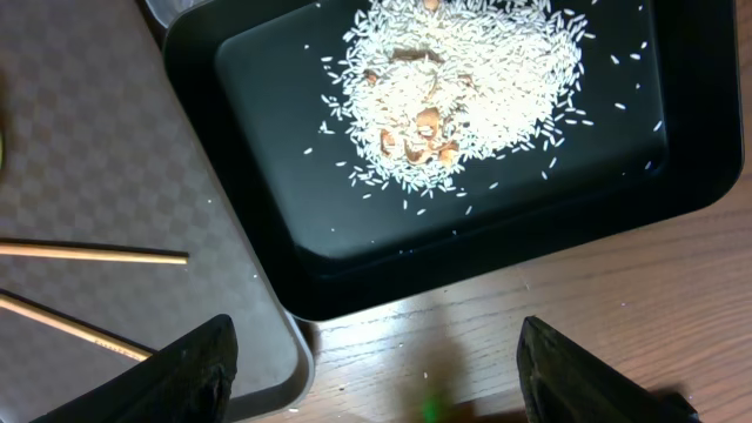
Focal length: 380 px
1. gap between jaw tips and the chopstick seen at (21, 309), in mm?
Estimated at 332 mm.
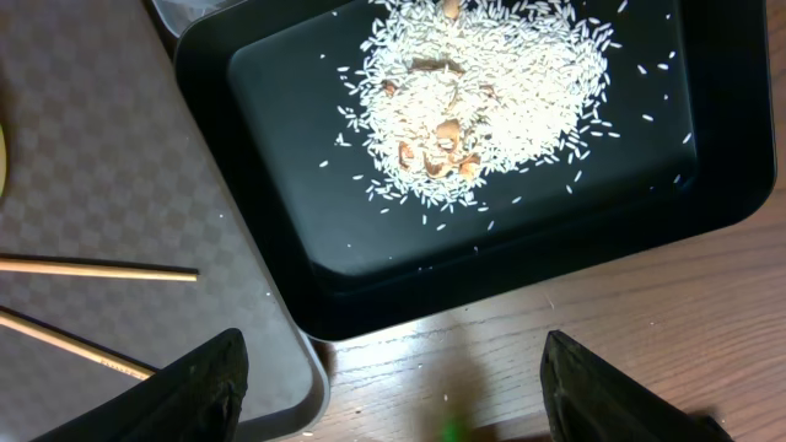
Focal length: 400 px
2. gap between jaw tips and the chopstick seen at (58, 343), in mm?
Estimated at 320 mm.
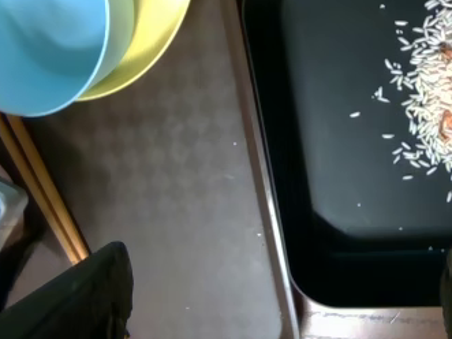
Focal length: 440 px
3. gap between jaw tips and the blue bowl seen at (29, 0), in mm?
Estimated at 274 mm.
